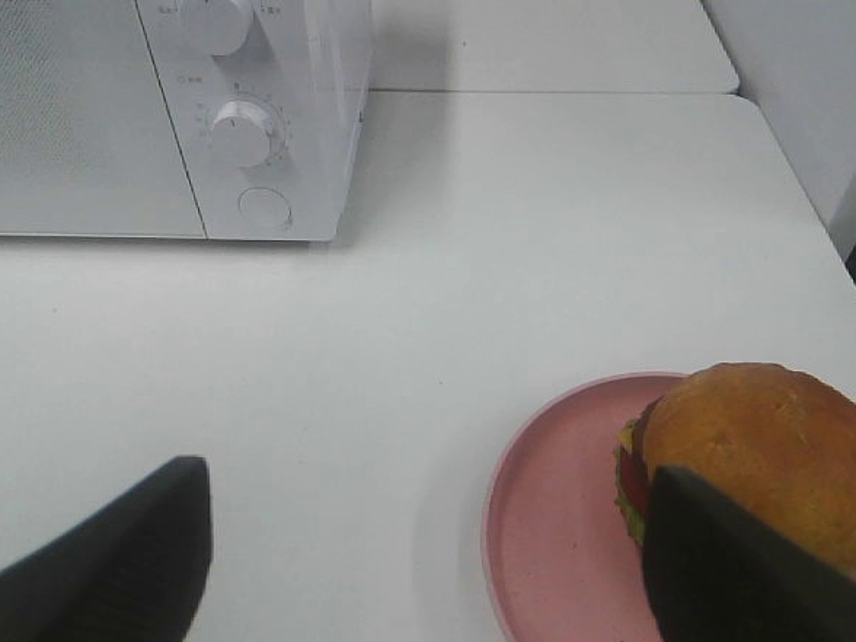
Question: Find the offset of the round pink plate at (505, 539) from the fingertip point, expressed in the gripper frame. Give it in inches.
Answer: That's 1.6 inches to the right, 6.4 inches down and 8.1 inches forward.

